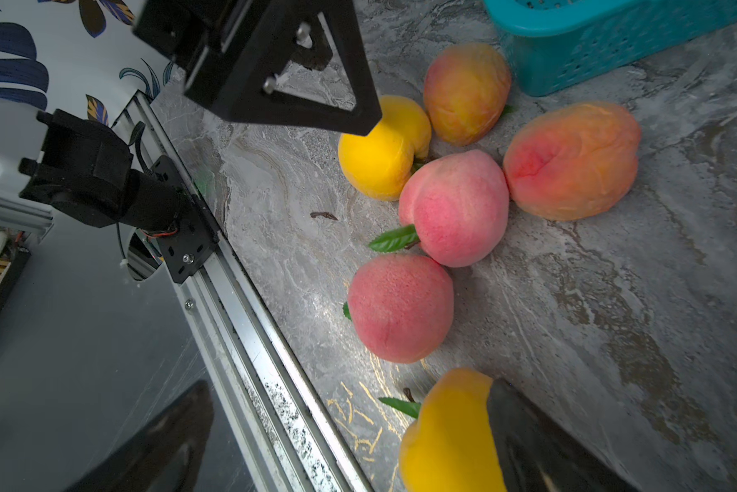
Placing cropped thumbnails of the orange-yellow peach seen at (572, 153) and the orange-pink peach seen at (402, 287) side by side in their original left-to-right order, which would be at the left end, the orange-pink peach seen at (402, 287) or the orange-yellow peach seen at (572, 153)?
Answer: The orange-pink peach.
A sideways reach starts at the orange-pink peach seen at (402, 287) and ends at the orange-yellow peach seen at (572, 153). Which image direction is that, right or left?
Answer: Right.
